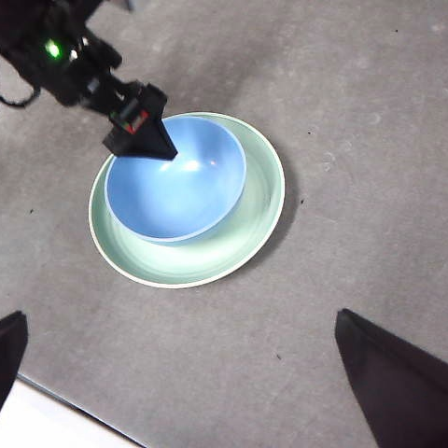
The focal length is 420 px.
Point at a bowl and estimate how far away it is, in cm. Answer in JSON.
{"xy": [174, 186], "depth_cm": 45.0}
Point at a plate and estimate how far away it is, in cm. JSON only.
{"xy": [259, 201], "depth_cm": 41.8}
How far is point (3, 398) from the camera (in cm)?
11.0
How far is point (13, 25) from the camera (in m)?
0.263
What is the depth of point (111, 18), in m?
0.611
